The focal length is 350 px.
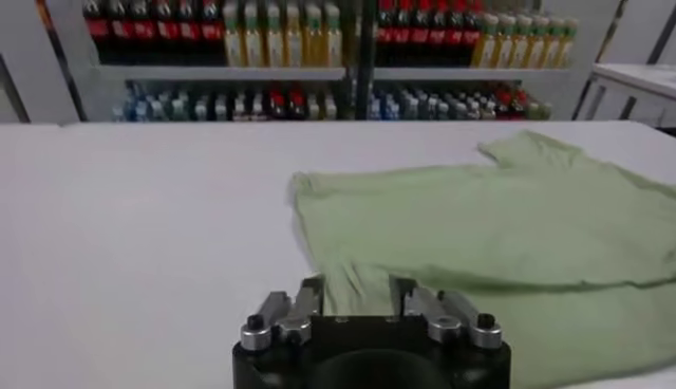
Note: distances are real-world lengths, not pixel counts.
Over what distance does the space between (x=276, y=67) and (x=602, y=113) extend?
91.92 inches

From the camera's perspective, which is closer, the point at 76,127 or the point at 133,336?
the point at 133,336

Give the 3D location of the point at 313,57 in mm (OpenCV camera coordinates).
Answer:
(-95, -535, 1308)

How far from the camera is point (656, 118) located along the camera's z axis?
234.4cm

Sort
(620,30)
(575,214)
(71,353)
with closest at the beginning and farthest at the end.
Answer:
(71,353) → (575,214) → (620,30)

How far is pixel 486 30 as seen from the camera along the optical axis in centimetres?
136.2

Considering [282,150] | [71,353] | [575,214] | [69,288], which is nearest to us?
[71,353]

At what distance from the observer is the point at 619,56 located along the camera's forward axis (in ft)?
7.026

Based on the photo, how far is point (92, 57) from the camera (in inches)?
46.92

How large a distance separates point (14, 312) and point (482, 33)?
1556mm

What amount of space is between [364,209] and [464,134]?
1.114ft

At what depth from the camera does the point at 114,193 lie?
1.481 ft

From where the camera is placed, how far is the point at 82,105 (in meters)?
1.179

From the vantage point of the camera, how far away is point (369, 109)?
52.98 inches

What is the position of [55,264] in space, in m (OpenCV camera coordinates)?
(-0.284, 0.065, 0.347)

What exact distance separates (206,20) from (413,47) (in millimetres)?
759

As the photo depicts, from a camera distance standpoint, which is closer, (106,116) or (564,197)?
(564,197)

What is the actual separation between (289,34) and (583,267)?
1.182 metres

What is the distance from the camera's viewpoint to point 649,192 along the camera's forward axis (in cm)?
52.7

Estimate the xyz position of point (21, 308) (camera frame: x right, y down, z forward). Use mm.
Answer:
(-279, 95, 304)

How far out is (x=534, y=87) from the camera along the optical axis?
170.4 cm

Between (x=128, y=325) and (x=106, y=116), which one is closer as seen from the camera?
(x=128, y=325)

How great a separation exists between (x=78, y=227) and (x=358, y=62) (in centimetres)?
105.0
